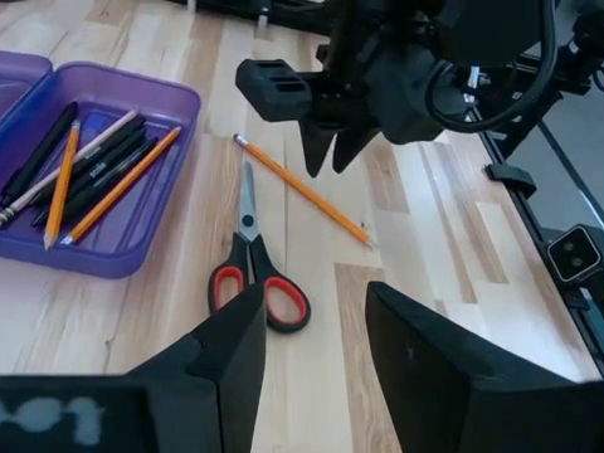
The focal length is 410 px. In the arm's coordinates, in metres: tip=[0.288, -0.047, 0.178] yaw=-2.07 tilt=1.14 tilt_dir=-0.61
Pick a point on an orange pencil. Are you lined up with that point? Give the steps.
Orange pencil: at (306, 195)
Where the gripper would land if lowered straight down: below the picture
Offset right in the picture ≈ 0.052 m
Offset up in the picture ≈ 0.241 m
Picture right, in the arm's axes = (cos(yaw), sin(yaw)) = (cos(-2.07), sin(-2.07)) = (-0.479, -0.878)
Picture up, in the arm's axes = (-sin(yaw), cos(yaw)) = (0.878, -0.479)
Move = offset right * picture right + offset up * picture up = 0.052 * (-0.479, -0.878) + 0.241 * (0.878, -0.479) = (0.187, -0.161) m
Goal = tip + move = (0.288, -0.047) + (0.187, -0.161) = (0.475, -0.208) m
Distance to move = sqrt(0.187^2 + (-0.161)^2) = 0.247 m
Lined up (within 0.02 m)? 0.247 >= 0.02, so no
